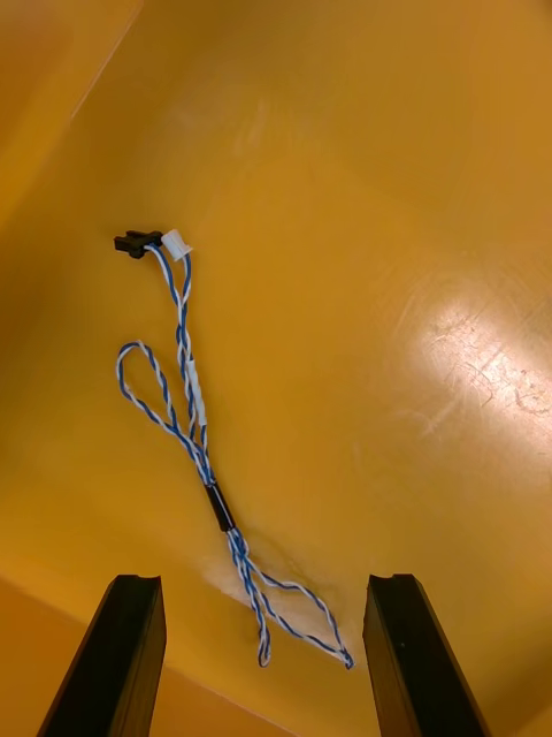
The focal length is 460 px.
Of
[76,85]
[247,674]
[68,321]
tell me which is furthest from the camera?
[247,674]

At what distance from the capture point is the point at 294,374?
15.5 centimetres

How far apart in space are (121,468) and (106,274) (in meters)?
0.068

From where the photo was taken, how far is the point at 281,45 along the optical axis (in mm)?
129

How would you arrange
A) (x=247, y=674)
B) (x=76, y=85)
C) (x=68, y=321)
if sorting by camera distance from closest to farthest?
(x=76, y=85)
(x=68, y=321)
(x=247, y=674)

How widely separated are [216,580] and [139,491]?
49 mm

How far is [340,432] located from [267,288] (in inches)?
2.26

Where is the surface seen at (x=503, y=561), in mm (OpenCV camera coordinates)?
(97, 79, 184)

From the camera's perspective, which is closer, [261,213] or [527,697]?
[261,213]

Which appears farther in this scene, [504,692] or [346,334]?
[504,692]

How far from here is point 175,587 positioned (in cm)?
17.7

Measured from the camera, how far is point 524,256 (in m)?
0.150

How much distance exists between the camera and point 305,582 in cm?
17.9

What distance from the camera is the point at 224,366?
0.502 ft

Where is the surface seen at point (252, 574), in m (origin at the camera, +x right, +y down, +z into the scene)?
(-0.005, 0.080, 0.176)

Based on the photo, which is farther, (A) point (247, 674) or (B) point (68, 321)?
(A) point (247, 674)

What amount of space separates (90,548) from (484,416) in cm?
15.5

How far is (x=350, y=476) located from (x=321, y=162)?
10.7 cm

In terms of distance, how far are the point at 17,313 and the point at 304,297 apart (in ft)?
0.303

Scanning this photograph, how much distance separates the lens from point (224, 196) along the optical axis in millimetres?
139

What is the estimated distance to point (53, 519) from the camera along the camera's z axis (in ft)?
0.545

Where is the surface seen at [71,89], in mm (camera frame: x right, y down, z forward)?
(-54, -78, 125)

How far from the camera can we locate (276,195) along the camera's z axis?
5.50 inches
